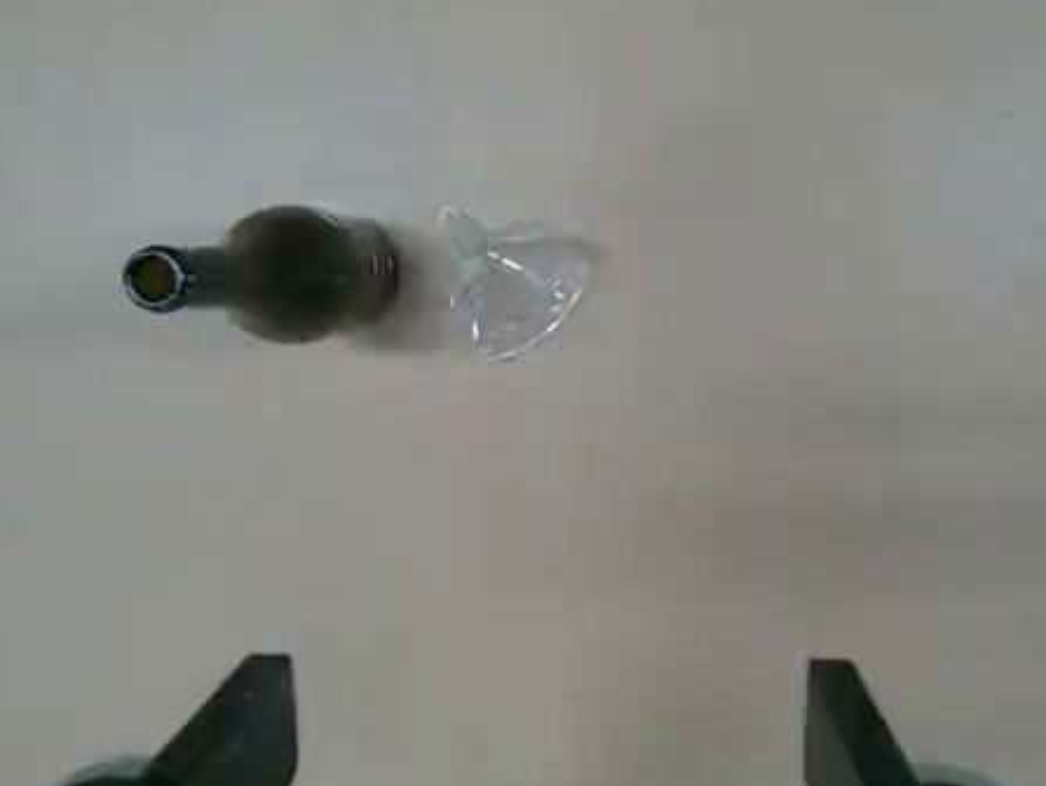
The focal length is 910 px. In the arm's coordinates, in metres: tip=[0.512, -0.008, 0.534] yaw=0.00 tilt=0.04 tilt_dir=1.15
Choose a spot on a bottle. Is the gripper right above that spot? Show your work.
Bottle: at (301, 275)
Spot straight below the gripper: (593, 384)
Error right in the picture ≈ -0.166 m
Error up in the picture ≈ 0.079 m
Picture right, in the arm's axes = (cos(yaw), sin(yaw)) = (cos(0.00), sin(0.00)) = (1.000, 0.000)
Picture up, in the arm's axes = (-sin(yaw), cos(yaw)) = (0.000, 1.000)
Move = error right · picture right + error up · picture up = -0.166 · (1.000, 0.000) + 0.079 · (0.000, 1.000) = (-0.166, 0.079) m
Goal = tip + move = (0.512, -0.008) + (-0.166, 0.079) = (0.346, 0.071) m
Distance to move = √((-0.166)² + 0.079²) = 0.184 m
Lined up (within 0.02 m)? 0.184 ≥ 0.02, so no
